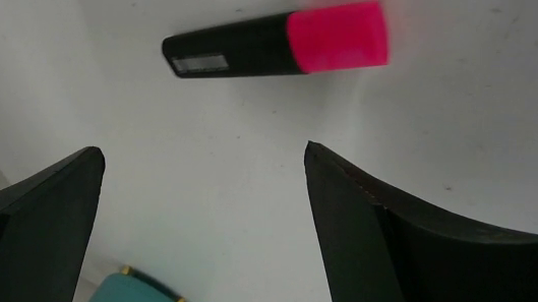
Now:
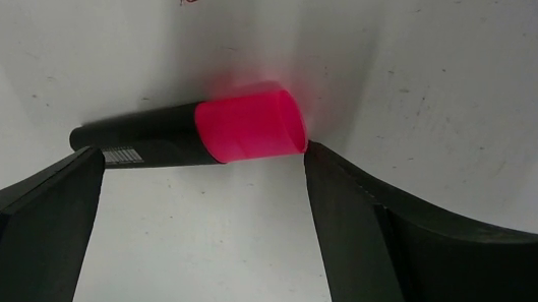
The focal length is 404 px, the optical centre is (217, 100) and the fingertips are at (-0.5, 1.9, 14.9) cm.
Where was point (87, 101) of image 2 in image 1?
[184, 10]
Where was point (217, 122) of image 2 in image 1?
[307, 33]
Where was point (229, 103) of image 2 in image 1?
[321, 14]
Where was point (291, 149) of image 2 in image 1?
[378, 62]
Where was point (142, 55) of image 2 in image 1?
out of view
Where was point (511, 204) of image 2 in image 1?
out of view
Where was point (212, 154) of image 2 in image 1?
[298, 64]
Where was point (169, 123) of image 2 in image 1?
[260, 31]
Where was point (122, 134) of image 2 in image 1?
[214, 40]
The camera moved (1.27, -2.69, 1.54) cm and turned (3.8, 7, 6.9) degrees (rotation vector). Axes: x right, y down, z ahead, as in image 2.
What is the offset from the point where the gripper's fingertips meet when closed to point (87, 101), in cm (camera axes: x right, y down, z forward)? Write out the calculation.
Same point in image 1: (184, 10)
Lens distortion: small
Without the rotation = (184, 10) rotated by (-3.8, -7, -6.9) degrees = (125, 44)
Parallax in y = 44 - 101 = -57 px
Pixels from centre = 44 - 100 = -56 px
Depth = (focal length · move down - pixels from centre · move ahead) / parallax = (404 · (-2.69) - (-56) · 1.54) / (-57) = (-1086.76 - (-86.24)) / (-57) = -1000.52 / (-57) = 17.6 cm
Right of the camera = (x - centre x) · depth / focal length = (87 - 217) · 17.6 / 404 = -5.7 cm
Down from the camera = (y - centre y) · depth / focal length = (101 - 100) · 17.6 / 404 = 0.0 cm
Offset = (right, down, depth) - fingertips = (-5.7, 0.0, 17.6) - (-0.5, 1.9, 14.9) = (-5.2, -1.9, 2.7) cm
Would the fingertips close on that exact spot? no
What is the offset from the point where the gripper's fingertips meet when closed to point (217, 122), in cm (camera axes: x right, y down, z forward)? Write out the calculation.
Same point in image 1: (307, 33)
Lens distortion: small
Without the rotation = (307, 33) rotated by (-3.8, -7, -6.9) degrees = (249, 54)
Parallax in y = 54 - 122 = -68 px
Pixels from centre = 54 - 100 = -46 px
Depth = (focal length · move down - pixels from centre · move ahead) / parallax = (404 · (-2.69) - (-46) · 1.54) / (-68) = (-1086.76 - (-70.84)) / (-68) = -1015.92 / (-68) = 14.9 cm
Right of the camera = (x - centre x) · depth / focal length = (217 - 217) · 14.9 / 404 = 0.0 cm
Down from the camera = (y - centre y) · depth / focal length = (122 - 100) · 14.9 / 404 = 0.8 cm
Offset = (right, down, depth) - fingertips = (0.0, 0.8, 14.9) - (-0.5, 1.9, 14.9) = (0.5, -1.1, 0.0) cm
Would the fingertips close on that exact spot? maybe
